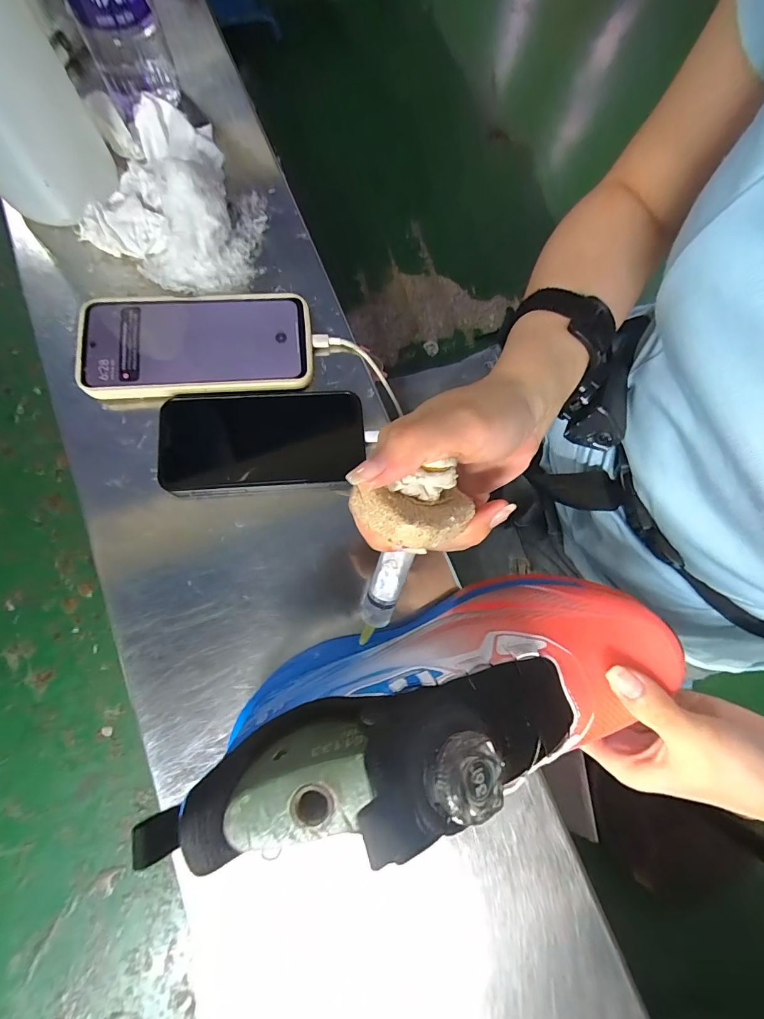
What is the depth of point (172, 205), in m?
0.303
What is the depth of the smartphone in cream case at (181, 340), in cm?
31.8
